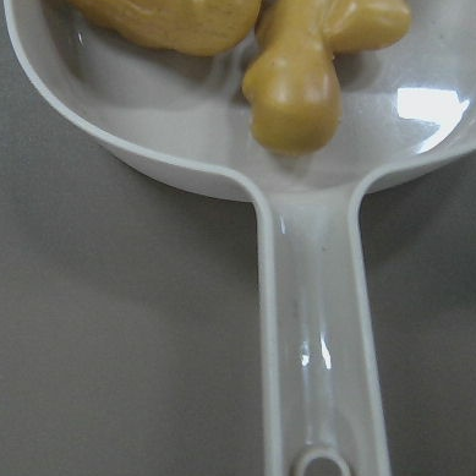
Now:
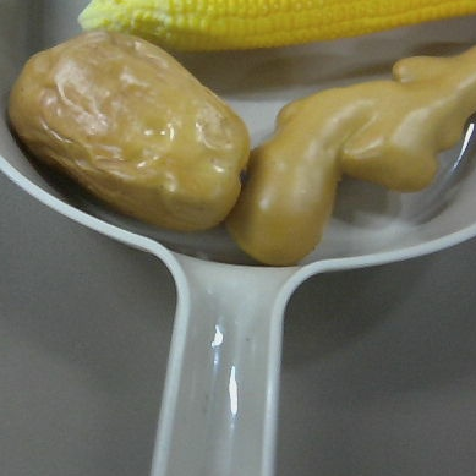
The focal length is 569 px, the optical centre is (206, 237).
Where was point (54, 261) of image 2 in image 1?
[109, 218]
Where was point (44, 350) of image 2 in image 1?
[104, 301]
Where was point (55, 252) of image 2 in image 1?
[110, 210]
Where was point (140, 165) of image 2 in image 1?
moved
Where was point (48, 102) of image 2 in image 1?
moved
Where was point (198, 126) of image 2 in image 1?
moved
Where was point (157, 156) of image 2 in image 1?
moved
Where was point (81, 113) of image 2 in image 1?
moved
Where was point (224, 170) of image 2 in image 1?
moved
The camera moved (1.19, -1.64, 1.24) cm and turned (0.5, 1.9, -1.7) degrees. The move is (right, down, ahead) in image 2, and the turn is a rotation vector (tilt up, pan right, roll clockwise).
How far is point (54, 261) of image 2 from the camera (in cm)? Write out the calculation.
Match in image 1: (109, 218)
Lens distortion: small
With the camera's turn undone = (109, 218) rotated by (-0.5, -1.9, 1.7) degrees = (90, 220)
Disparity in y = 220 − 261 = -41 px
Pixels from centre = 220 − 237 = -17 px
Depth = (focal length × move down − pixels from centre × move ahead) / disparity = (569 × (-1.64) − (-17) × 1.24) / (-41) = (-933.16 − (-21.08)) / (-41) = -912.08 / (-41) = 22.2 cm
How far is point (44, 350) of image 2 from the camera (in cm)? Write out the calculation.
Match in image 1: (104, 301)
Lens distortion: small
With the camera's turn undone = (104, 301) rotated by (-0.5, -1.9, 1.7) degrees = (82, 303)
Disparity in y = 303 − 350 = -47 px
Pixels from centre = 303 − 237 = 66 px
Depth = (focal length × move down − pixels from centre × move ahead) / disparity = (569 × (-1.64) − 66 × 1.24) / (-47) = (-933.16 − 81.84) / (-47) = -1015 / (-47) = 21.6 cm
